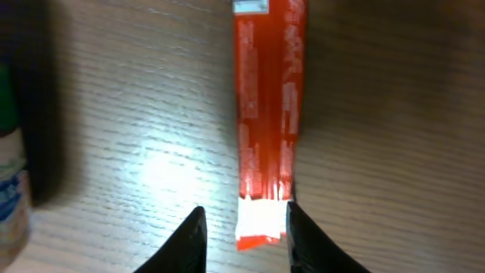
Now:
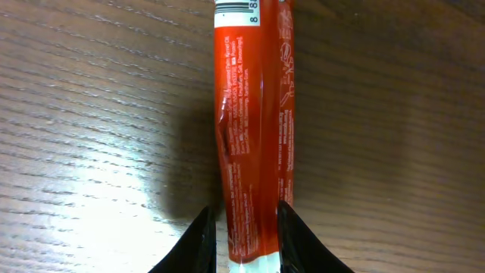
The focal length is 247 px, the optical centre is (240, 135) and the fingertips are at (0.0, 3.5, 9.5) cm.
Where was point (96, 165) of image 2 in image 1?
[153, 125]
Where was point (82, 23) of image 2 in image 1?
[140, 16]
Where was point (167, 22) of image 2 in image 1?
[203, 11]
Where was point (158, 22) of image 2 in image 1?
[196, 11]
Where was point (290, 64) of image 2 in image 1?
[296, 43]
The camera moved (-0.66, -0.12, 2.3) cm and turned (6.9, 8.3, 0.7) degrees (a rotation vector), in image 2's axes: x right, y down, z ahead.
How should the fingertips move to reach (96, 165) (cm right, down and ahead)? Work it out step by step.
Same point in image 1: (153, 125)
Lens distortion: small
Without the rotation = (153, 125) rotated by (-6.9, -8.3, -0.7) degrees = (110, 157)
Parallax in x = 110 - 96 = 14 px
Pixels from centre = 110 - 240 = -130 px
Depth = (focal length * move right - pixels from centre * move ahead) / parallax = (247 * (-0.66) - (-130) * 2.3) / 14 = (-163.02 - (-299)) / 14 = 135.98 / 14 = 9.7 cm
Right of the camera = (x - centre x) * depth / focal length = (96 - 240) * 9.7 / 247 = -5.7 cm
Down from the camera = (y - centre y) * depth / focal length = (165 - 135) * 9.7 / 247 = 1.2 cm
From the fingertips = (right, down, depth) - fingertips = (-5.7, 1.2, 9.7) - (0.0, 3.5, 9.5) = (-5.7, -2.3, 0.2) cm
Would the fingertips close on that exact spot? no
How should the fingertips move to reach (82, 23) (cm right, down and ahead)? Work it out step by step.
Same point in image 1: (140, 16)
Lens distortion: small
Without the rotation = (140, 16) rotated by (-6.9, -8.3, -0.7) degrees = (101, 45)
Parallax in y = 45 - 23 = 22 px
Pixels from centre = 45 - 135 = -90 px
Depth = (focal length * move down - pixels from centre * move ahead) / parallax = (247 * (-0.12) - (-90) * 2.3) / 22 = (-29.64 - (-207)) / 22 = 177.36 / 22 = 8.1 cm
Right of the camera = (x - centre x) * depth / focal length = (82 - 240) * 8.1 / 247 = -5.2 cm
Down from the camera = (y - centre y) * depth / focal length = (23 - 135) * 8.1 / 247 = -3.7 cm
From the fingertips = (right, down, depth) - fingertips = (-5.2, -3.7, 8.1) - (0.0, 3.5, 9.5) = (-5.2, -7.2, -1.4) cm
Would the fingertips close on that exact spot? no
